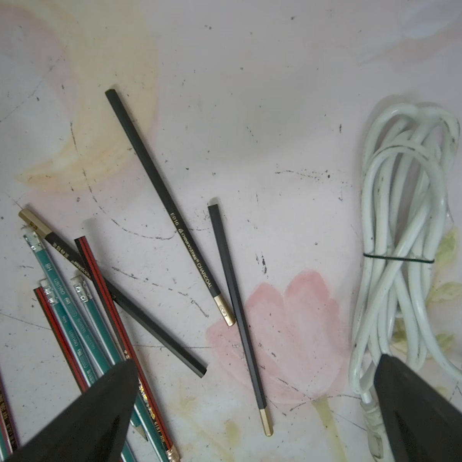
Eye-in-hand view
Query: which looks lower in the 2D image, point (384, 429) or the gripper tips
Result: point (384, 429)
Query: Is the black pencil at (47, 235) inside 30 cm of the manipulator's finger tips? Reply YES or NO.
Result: YES
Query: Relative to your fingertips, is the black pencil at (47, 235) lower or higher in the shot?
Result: higher
